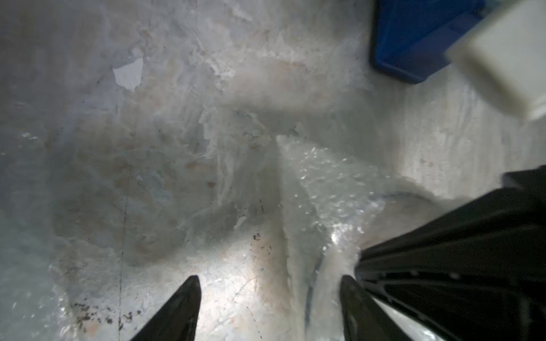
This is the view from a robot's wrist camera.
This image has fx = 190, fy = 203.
Advance the TCP 1.8 inches along its approach direction: would it remain short of the blue box at [413, 38]? Write 1 for yes and 0 for no.
1
Figure out whether the blue box at [413, 38] lies left or right of the hand.
Right
